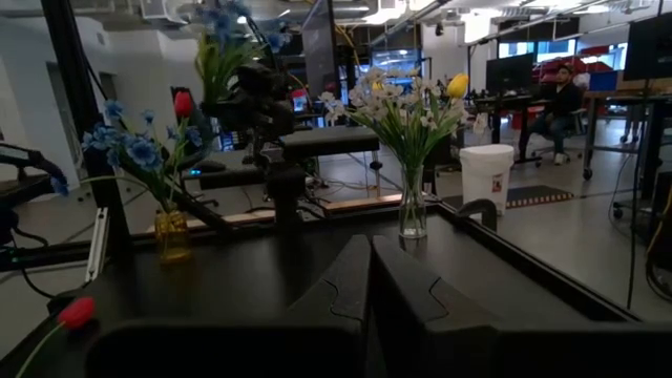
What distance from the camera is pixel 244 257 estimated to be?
656 millimetres

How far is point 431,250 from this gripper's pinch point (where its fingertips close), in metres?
0.55

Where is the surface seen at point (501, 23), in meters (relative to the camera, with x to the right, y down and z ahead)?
(2.701, -2.746, 5.571)

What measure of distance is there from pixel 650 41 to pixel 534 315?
2.98 m

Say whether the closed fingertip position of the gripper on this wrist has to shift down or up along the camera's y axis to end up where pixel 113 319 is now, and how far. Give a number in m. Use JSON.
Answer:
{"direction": "down", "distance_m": 0.169}

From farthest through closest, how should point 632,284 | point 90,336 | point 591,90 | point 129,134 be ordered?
point 591,90
point 632,284
point 129,134
point 90,336

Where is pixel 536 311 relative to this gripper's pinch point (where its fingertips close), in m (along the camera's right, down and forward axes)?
(0.244, 0.139, 0.324)

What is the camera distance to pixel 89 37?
4.94 m

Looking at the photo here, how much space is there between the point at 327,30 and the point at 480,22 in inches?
212.90

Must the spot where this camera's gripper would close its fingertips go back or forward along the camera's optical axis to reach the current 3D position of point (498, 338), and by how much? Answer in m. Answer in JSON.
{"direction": "back", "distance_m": 0.073}

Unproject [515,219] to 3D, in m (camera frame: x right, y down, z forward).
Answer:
(1.503, 0.263, 2.873)

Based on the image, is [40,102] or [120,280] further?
[40,102]

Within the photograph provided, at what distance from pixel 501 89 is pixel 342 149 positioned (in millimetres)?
3982

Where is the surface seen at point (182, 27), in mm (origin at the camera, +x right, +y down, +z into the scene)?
(-2400, -2475, 5154)

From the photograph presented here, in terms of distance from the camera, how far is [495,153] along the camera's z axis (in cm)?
275.1

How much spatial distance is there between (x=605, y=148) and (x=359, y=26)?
4.00 metres

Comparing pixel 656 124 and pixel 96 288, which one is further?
pixel 656 124

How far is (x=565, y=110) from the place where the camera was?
4419mm

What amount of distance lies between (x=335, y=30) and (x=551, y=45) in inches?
229.31

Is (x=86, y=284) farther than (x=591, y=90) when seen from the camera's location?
No

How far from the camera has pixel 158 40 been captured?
5112mm

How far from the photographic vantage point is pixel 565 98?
435.9 cm

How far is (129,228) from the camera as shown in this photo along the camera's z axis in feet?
2.60

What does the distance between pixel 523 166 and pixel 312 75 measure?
13.197 ft

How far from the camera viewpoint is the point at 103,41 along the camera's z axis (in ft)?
16.35

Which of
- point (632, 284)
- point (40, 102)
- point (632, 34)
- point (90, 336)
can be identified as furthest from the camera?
point (40, 102)

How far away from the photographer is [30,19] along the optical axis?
4624mm
